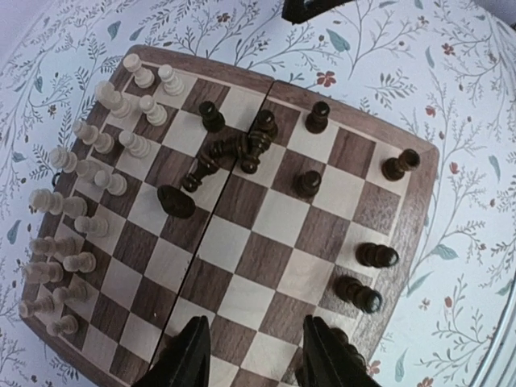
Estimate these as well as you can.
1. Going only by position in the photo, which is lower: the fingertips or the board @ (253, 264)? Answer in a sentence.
In the photo, the fingertips appear lower than the board @ (253, 264).
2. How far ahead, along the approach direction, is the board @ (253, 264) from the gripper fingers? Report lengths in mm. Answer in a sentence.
Only counting the approach direction, the board @ (253, 264) is forward of the fingertip plane by 74 millimetres.
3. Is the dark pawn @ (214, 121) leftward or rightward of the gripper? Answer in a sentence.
With the gripper as reference, the dark pawn @ (214, 121) sits to the left.
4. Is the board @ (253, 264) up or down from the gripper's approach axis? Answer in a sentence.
For pointing at the board @ (253, 264), the required vertical shift in gripper coordinates is down.
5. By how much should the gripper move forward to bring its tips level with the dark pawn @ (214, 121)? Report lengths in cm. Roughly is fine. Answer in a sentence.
Along where the gripper points, the separation between its tips and the dark pawn @ (214, 121) is 12 centimetres.
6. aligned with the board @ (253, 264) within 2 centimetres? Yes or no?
No
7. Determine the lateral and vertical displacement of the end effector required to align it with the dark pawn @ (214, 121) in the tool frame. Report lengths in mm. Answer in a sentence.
The alignment correction needed for the dark pawn @ (214, 121) in the gripper's own frame is 29 millimetres left and 51 millimetres up.
